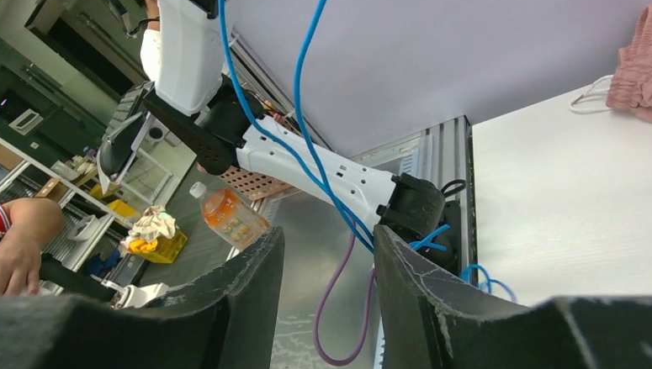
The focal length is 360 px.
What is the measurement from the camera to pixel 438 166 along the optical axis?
0.64 meters

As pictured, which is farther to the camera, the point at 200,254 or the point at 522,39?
the point at 200,254

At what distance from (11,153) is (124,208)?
3.420ft

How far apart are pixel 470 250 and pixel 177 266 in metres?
2.88

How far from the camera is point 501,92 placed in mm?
647

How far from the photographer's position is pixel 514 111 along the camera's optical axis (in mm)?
617

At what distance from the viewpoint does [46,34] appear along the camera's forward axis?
13.058 ft

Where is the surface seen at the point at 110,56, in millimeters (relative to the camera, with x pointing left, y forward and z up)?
(2507, 4259, 1488)

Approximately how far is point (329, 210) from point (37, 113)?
15.122 feet

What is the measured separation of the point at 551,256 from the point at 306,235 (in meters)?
0.45

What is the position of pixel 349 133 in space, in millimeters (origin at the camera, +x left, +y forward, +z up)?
(-52, 800, 112)

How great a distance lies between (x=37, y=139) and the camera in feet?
12.91

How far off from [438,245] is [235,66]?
0.49 m

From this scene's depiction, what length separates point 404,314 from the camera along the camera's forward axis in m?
0.08

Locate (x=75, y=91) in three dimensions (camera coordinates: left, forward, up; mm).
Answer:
(2917, 4252, 1085)

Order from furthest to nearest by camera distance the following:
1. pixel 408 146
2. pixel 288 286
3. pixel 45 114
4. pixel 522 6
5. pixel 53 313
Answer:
pixel 45 114 → pixel 408 146 → pixel 288 286 → pixel 522 6 → pixel 53 313

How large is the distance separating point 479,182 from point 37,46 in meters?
5.14

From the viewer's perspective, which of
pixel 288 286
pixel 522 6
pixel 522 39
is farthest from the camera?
pixel 288 286

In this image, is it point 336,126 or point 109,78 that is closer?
point 336,126

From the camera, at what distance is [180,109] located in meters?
0.43

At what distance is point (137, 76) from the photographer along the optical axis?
14.441 feet

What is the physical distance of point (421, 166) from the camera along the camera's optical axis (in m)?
0.67

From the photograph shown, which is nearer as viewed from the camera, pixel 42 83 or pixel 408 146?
pixel 408 146
